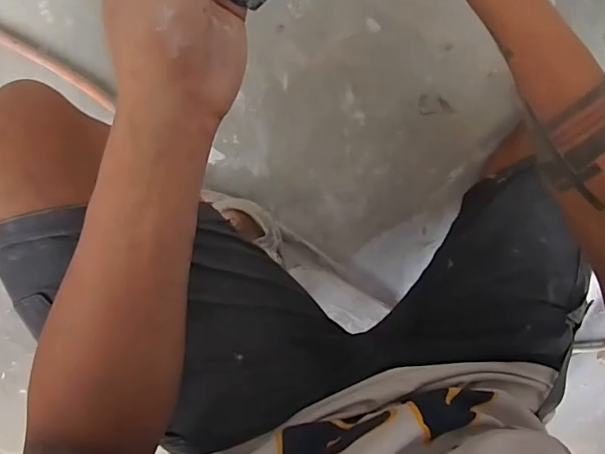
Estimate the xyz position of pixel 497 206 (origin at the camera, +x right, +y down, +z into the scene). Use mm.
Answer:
(223, -17, 551)

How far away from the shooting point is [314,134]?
60.6 centimetres

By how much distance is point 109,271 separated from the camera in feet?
0.85

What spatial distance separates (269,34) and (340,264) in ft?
1.05

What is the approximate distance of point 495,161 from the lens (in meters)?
0.61

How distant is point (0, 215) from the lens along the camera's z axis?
0.29 meters

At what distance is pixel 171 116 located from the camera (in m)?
0.23

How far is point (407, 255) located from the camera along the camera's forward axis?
714 mm

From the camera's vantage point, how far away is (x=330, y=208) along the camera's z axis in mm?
654

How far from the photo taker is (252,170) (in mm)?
611

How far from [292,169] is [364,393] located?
1.009 ft

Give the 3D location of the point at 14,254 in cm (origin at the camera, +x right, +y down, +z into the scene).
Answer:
(-19.7, 2.8, 30.8)

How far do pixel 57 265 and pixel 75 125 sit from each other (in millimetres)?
94

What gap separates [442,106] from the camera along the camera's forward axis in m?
0.63

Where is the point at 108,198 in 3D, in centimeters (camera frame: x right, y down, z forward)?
(-10.1, -1.2, 25.0)
